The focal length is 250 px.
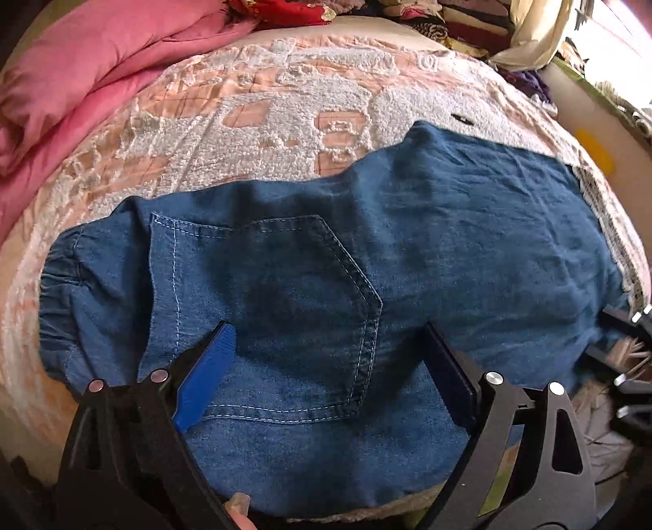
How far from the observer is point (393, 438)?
0.295ft

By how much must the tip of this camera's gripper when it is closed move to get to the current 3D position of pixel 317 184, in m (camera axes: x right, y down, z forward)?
(-0.004, -0.076, 0.002)

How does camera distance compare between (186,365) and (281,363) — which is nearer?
(186,365)

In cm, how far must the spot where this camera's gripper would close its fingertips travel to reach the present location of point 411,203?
8.4

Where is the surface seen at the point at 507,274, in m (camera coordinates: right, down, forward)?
(0.110, 0.008, 0.122)

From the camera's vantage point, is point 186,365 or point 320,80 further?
point 320,80

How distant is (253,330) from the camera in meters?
0.108

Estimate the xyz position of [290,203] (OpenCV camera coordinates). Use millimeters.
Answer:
(-18, -29, 125)

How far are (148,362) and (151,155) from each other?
0.199m

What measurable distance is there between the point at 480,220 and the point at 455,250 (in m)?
0.033

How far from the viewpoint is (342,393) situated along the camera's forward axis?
0.322 ft

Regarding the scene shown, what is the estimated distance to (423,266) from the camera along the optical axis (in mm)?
121

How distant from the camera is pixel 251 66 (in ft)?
0.987

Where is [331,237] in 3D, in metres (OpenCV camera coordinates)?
(0.003, -0.011, 0.120)

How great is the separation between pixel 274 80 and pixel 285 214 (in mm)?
242

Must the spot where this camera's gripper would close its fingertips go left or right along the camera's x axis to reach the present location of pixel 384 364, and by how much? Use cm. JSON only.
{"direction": "right", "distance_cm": 2.7}

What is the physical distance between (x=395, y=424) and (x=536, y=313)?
0.110 meters

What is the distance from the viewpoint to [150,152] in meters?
0.189

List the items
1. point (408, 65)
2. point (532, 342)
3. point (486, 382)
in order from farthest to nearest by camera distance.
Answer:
1. point (408, 65)
2. point (532, 342)
3. point (486, 382)

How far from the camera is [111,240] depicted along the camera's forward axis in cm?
8.5

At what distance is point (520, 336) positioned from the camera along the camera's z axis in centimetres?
10.9

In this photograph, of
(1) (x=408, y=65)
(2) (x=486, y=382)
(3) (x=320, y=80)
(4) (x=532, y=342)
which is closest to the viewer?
(2) (x=486, y=382)

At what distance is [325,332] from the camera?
4.21 inches

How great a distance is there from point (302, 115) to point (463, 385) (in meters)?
0.236

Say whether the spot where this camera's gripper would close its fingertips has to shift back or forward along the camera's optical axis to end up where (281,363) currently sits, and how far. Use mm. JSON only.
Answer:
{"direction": "back", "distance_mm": 27}

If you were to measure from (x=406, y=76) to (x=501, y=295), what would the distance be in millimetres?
346
